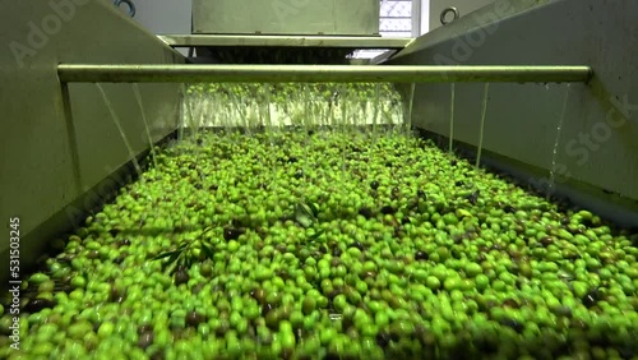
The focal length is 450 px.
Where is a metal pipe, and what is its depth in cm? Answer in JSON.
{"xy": [318, 72], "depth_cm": 70.9}
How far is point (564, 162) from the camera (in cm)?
88.3
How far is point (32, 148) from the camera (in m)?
0.642
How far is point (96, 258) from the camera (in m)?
0.718
